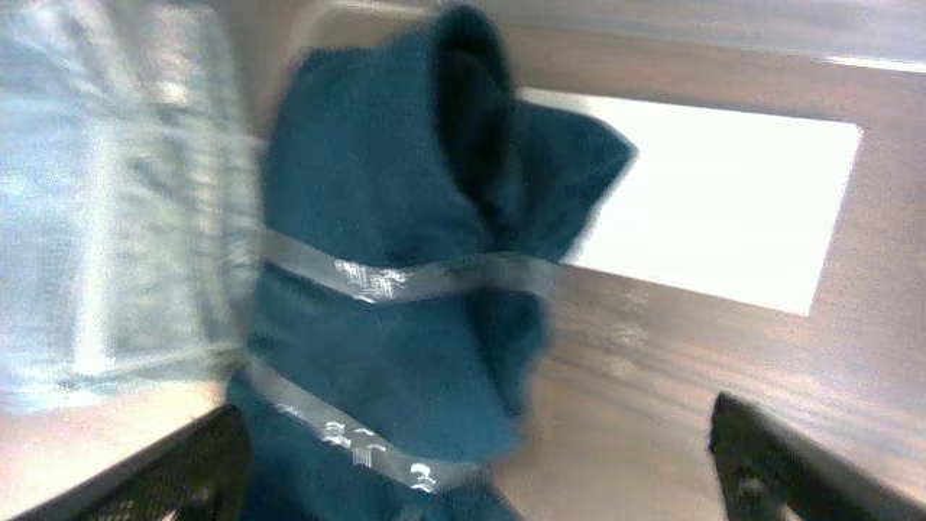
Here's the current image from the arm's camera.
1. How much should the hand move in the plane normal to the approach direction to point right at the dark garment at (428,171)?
It's 1 centimetre to the left and 4 centimetres up.
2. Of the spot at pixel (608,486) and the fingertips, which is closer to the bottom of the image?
The spot at pixel (608,486) is closer to the bottom edge than the fingertips.
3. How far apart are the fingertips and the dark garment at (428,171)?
Around 7 centimetres to the dark garment at (428,171).
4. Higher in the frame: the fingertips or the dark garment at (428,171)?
The dark garment at (428,171) is higher in the frame.
